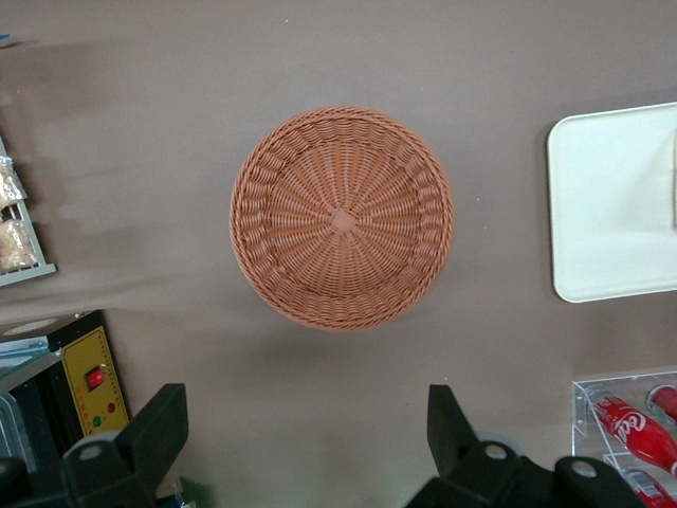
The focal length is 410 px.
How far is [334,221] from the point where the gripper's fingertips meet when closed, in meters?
0.426

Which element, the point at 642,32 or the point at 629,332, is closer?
the point at 642,32

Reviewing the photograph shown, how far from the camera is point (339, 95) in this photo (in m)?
0.561

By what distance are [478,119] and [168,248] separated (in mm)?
476

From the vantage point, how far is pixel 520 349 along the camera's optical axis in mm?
620

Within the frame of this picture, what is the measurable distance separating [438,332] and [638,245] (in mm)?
315

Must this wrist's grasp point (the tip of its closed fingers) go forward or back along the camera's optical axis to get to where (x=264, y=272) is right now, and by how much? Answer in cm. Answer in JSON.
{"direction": "forward", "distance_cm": 40.1}

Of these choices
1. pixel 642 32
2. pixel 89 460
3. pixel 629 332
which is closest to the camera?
pixel 89 460

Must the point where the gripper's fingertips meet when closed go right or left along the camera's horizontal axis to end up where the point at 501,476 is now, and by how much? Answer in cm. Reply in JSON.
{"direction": "right", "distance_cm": 4.9}

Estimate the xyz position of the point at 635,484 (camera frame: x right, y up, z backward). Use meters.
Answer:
(0.421, -0.322, -0.587)

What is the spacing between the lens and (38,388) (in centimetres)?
48.3

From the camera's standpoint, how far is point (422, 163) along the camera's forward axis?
529mm

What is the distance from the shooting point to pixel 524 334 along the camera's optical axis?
616mm

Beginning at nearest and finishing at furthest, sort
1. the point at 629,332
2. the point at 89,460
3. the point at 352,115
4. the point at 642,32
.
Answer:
the point at 89,460 < the point at 352,115 < the point at 642,32 < the point at 629,332

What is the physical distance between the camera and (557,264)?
0.596 meters

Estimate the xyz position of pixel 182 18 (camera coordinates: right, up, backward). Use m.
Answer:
(-0.213, 0.323, -0.545)

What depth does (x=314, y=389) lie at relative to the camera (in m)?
0.631

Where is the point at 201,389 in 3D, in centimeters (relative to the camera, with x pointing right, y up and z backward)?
(-21.6, -20.1, -63.1)

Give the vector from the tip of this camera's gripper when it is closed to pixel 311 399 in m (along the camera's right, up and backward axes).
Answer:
(-0.034, -0.164, -0.470)

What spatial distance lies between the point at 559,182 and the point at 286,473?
0.606 metres

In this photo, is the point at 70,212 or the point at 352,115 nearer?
the point at 352,115

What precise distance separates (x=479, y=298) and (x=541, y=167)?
205mm

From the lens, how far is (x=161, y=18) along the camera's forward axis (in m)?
0.545

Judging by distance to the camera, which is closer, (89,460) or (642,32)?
(89,460)

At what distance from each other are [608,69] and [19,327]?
89.5 centimetres

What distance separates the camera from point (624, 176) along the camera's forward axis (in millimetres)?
576

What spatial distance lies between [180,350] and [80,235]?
221 millimetres
